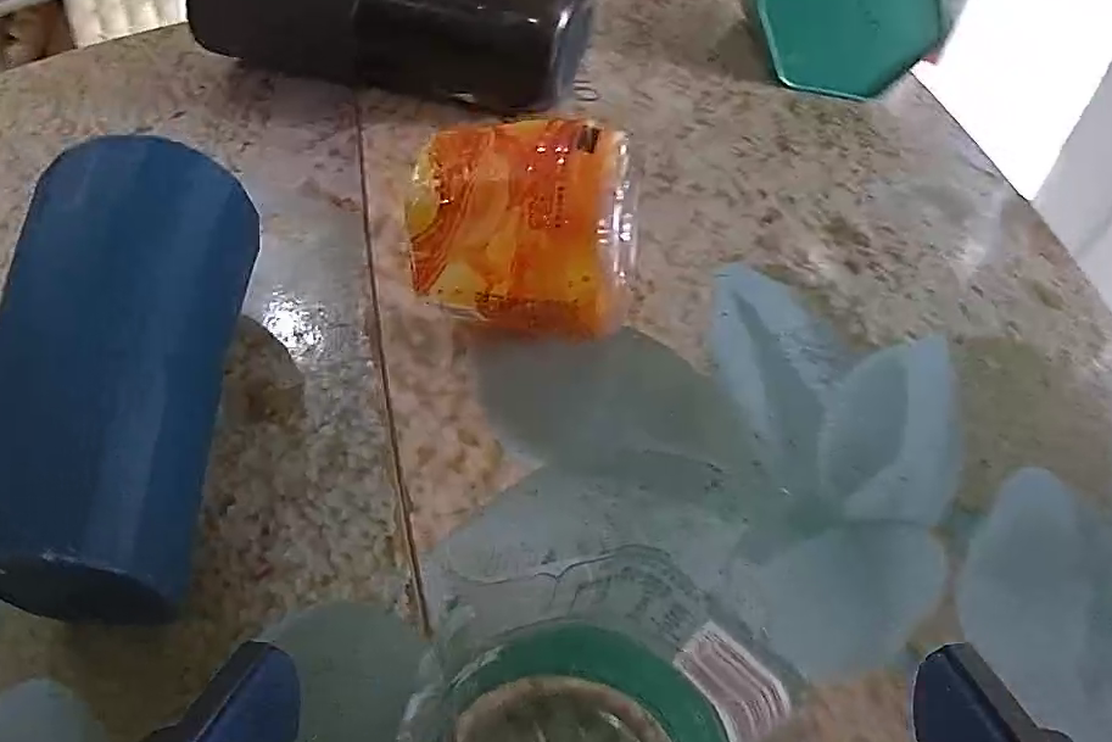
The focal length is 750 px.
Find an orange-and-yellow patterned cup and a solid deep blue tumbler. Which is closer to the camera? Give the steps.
Orange-and-yellow patterned cup: at (519, 227), depth ≈ 19.0 cm
Solid deep blue tumbler: at (111, 385), depth ≈ 14.2 cm
Depths: 14.2 < 19.0
Closer to the camera: solid deep blue tumbler
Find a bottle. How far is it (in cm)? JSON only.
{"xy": [391, 7], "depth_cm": 25.3}
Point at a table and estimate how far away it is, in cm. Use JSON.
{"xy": [756, 215], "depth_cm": 29.3}
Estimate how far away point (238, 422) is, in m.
0.20
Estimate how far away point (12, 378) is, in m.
0.13
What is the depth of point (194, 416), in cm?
16.7
